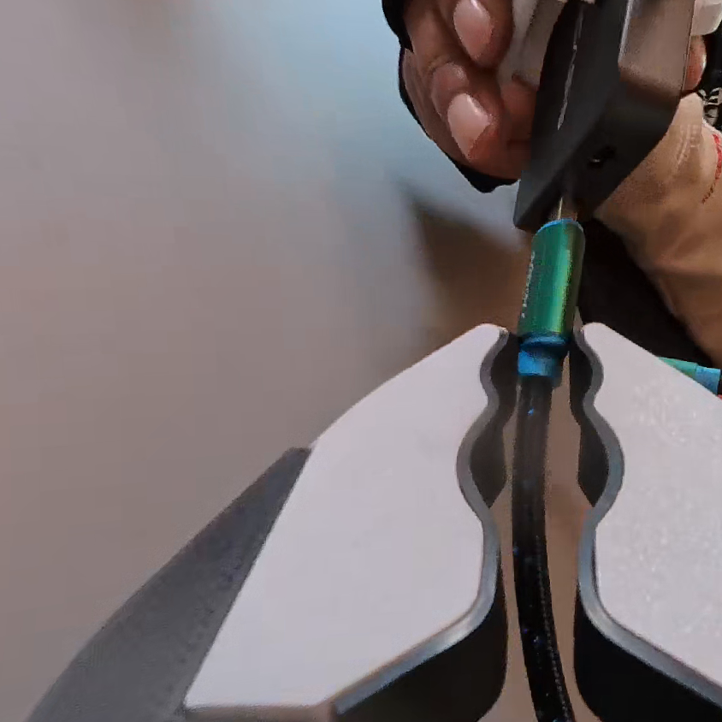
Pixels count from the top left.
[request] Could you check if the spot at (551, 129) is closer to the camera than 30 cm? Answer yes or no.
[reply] yes
